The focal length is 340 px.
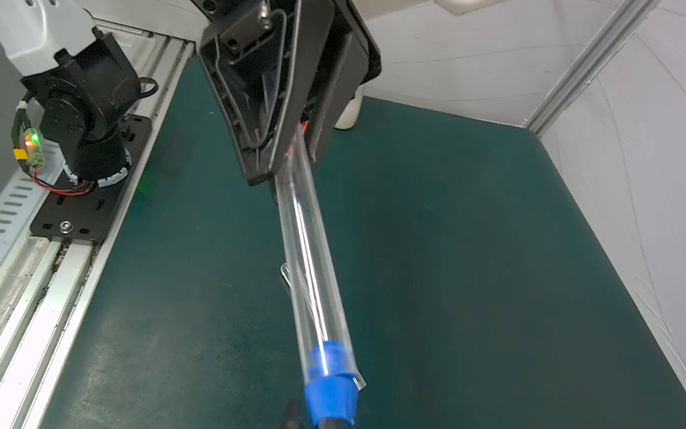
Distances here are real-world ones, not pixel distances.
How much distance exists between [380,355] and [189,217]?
27.2 centimetres

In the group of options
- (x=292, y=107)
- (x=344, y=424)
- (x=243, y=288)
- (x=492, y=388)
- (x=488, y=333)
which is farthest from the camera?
(x=488, y=333)

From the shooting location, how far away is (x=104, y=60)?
31.5 cm

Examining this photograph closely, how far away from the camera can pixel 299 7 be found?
0.485 ft

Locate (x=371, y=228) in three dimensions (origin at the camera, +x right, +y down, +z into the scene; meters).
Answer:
(0.039, 0.018, 0.497)

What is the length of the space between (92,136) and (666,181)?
2.538 ft

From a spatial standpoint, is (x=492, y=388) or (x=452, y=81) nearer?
(x=492, y=388)

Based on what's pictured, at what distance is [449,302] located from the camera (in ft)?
1.51

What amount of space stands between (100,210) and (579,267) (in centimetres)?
69.0

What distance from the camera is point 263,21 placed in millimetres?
158

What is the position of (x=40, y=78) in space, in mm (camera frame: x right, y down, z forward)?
(-278, -116, 289)

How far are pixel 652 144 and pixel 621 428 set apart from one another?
0.40 meters

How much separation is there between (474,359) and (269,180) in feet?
1.22

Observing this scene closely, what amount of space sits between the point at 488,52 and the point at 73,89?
0.66 m

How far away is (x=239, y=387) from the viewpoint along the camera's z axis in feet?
1.03

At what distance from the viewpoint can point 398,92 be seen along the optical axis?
72.7cm

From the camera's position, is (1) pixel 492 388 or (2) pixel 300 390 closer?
(2) pixel 300 390

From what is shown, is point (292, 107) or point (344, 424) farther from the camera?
point (292, 107)

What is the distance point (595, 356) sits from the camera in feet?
1.59

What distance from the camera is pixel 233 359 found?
1.079 feet

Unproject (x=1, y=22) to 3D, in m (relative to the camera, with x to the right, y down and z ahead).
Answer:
(-0.284, -0.149, 0.259)

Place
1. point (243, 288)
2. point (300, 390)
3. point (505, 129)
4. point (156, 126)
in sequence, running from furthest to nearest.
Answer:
point (505, 129), point (156, 126), point (243, 288), point (300, 390)

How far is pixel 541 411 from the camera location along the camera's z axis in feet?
1.34
